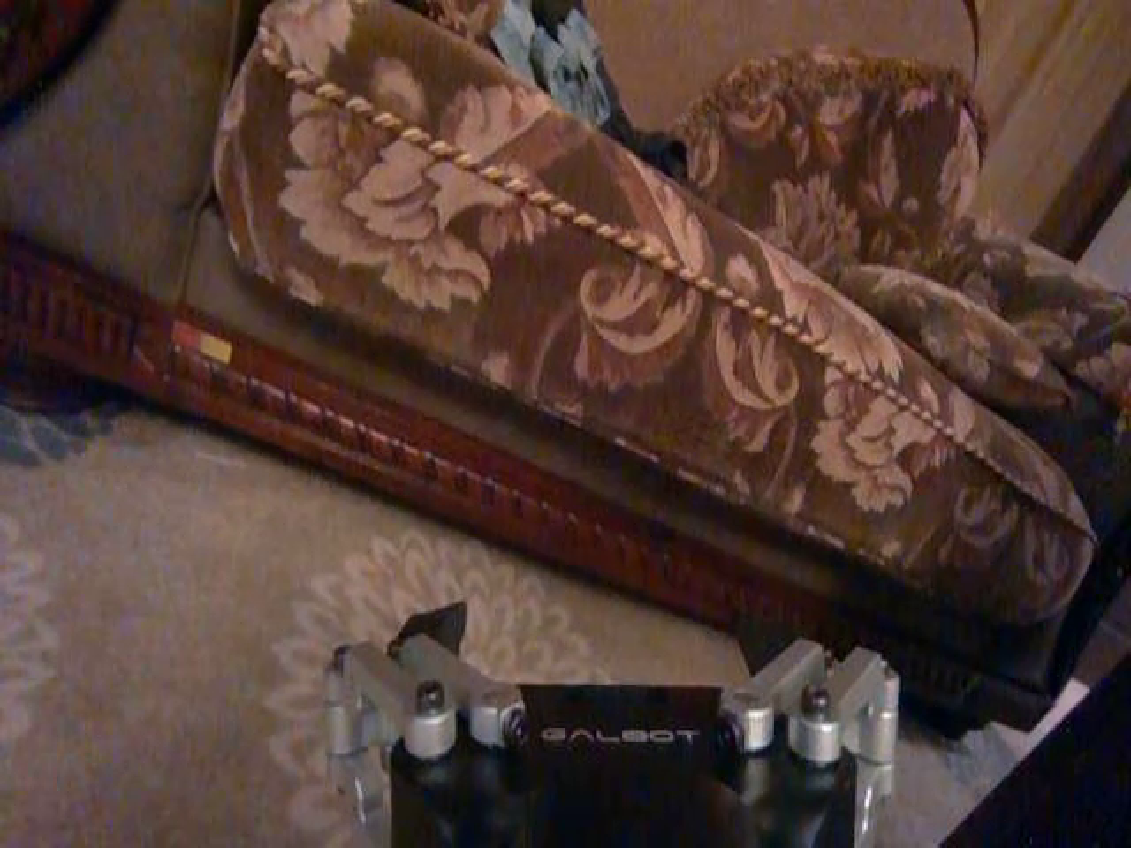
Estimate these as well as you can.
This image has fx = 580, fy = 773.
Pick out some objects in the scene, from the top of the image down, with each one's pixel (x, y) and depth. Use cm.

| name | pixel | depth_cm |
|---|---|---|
| blue cloth | [566, 62] | 101.6 |
| floral throw pillow | [834, 161] | 125.0 |
| floral throw pillow | [983, 354] | 96.8 |
| brown floral sofa | [790, 380] | 66.8 |
| beige floral carpet | [175, 594] | 57.8 |

